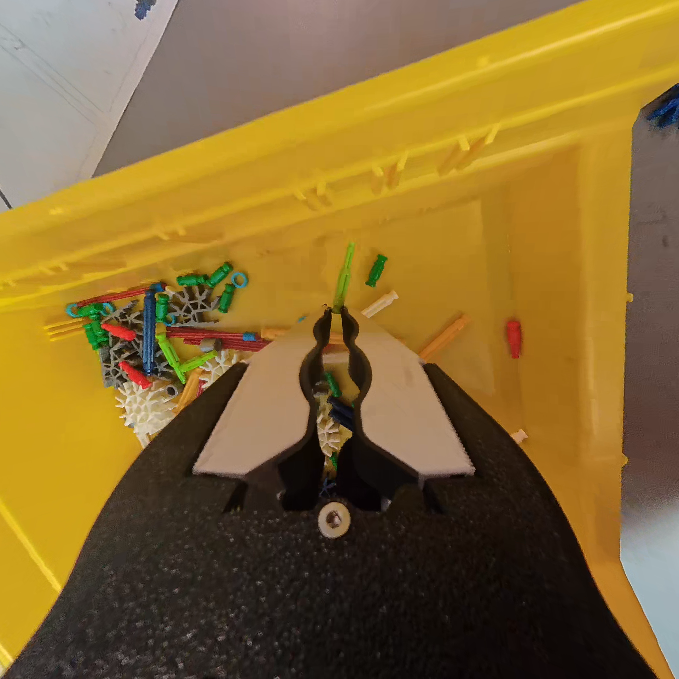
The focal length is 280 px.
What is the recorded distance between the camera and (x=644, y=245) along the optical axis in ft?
0.472

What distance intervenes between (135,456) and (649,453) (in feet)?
1.110

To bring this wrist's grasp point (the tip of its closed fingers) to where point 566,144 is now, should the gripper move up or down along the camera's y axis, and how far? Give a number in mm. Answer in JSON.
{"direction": "up", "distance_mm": 49}

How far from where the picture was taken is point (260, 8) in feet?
0.433

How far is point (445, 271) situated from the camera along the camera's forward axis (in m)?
0.155

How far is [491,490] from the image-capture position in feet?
0.200

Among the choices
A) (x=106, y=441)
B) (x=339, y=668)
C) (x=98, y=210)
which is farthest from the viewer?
(x=106, y=441)

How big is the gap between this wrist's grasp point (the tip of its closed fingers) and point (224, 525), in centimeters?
11.4

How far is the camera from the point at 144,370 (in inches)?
7.26

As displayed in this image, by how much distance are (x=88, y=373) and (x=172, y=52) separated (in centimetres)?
18.6

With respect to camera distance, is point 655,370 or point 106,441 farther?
point 106,441

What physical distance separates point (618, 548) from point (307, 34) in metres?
0.285

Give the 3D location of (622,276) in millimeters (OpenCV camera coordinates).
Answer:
(104, -23, 104)

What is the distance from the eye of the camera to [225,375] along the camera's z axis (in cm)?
9.1

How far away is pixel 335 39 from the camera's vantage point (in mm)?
133

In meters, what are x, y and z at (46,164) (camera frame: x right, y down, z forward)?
(-0.165, -0.098, 0.160)

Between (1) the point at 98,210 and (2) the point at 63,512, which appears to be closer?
(1) the point at 98,210

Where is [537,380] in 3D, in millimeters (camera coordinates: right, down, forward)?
(104, 22, 150)

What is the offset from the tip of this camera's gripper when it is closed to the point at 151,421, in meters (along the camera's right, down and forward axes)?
(-0.124, 0.069, 0.036)

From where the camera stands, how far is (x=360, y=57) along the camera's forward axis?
134mm

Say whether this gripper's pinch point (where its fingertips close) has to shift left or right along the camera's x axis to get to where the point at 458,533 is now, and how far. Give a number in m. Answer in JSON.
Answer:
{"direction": "right", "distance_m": 0.021}

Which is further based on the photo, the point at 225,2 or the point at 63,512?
the point at 63,512

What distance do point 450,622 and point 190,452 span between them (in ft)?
0.197

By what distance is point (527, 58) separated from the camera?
0.049m

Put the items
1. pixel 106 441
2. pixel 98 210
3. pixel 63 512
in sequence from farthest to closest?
pixel 106 441
pixel 63 512
pixel 98 210

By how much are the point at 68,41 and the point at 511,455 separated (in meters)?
0.258

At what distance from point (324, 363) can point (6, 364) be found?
0.166 metres
